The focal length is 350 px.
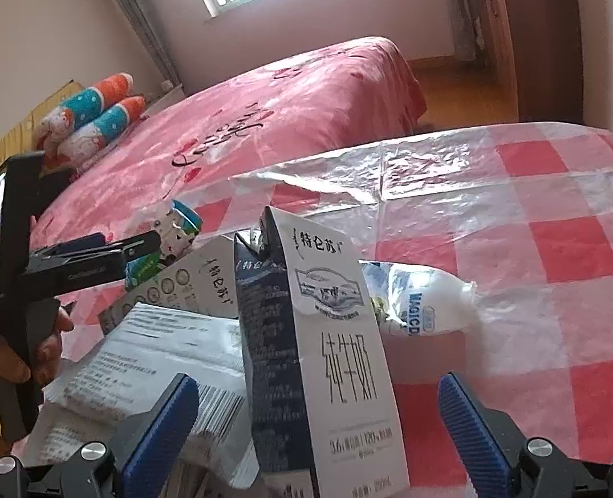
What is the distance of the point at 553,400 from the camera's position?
0.128 meters

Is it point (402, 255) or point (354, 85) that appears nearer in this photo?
point (402, 255)

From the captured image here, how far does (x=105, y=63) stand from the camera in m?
2.206

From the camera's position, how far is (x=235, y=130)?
0.864 meters

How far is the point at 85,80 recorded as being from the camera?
6.808ft

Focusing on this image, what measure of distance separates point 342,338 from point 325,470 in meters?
0.053

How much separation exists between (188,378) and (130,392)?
0.061 m

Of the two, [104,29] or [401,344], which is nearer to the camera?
[401,344]

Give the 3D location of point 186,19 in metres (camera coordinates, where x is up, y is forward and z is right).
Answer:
(1.856, 2.259, -0.968)

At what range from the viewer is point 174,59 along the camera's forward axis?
2.530m

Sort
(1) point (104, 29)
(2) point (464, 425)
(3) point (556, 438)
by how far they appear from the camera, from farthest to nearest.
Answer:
(1) point (104, 29) → (3) point (556, 438) → (2) point (464, 425)

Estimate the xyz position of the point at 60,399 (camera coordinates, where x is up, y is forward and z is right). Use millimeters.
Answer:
(-80, 149, -141)

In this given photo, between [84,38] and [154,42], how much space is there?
0.615 meters

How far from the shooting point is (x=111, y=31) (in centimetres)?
220.0

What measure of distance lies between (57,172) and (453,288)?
2.114 m

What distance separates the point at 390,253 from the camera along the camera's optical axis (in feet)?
0.789

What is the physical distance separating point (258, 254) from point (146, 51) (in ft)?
10.268

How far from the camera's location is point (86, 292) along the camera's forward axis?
39.5 centimetres

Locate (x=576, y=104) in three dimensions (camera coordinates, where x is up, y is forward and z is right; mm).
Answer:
(629, 1031, 1079)

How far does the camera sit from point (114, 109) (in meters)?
1.796

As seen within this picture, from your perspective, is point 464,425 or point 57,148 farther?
point 57,148

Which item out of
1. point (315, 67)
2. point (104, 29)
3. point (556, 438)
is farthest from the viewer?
point (104, 29)

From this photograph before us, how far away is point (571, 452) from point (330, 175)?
12.04 inches
